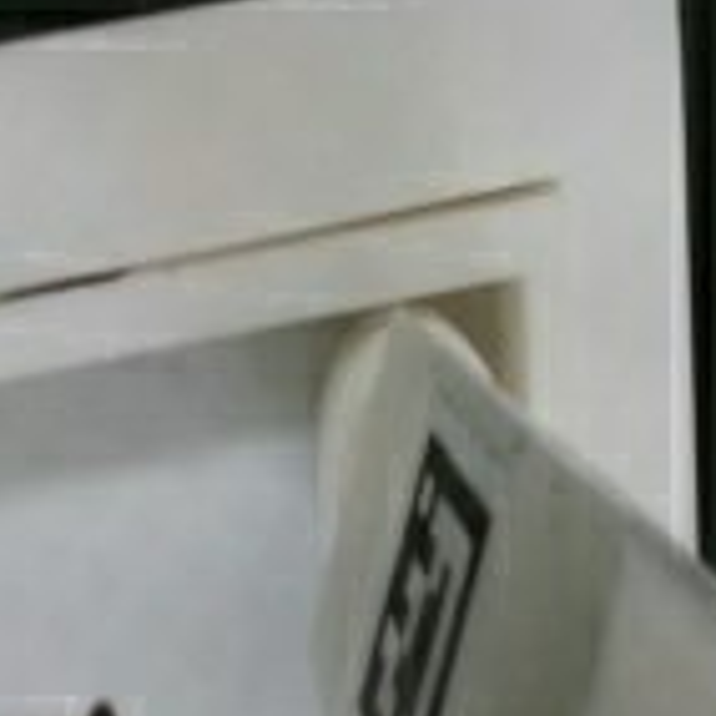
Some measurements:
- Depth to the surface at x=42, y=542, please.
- 153 millimeters
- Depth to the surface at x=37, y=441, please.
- 151 millimeters
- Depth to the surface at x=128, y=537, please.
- 154 millimeters
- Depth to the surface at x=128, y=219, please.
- 122 millimeters
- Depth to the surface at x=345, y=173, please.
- 124 millimeters
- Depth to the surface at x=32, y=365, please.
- 123 millimeters
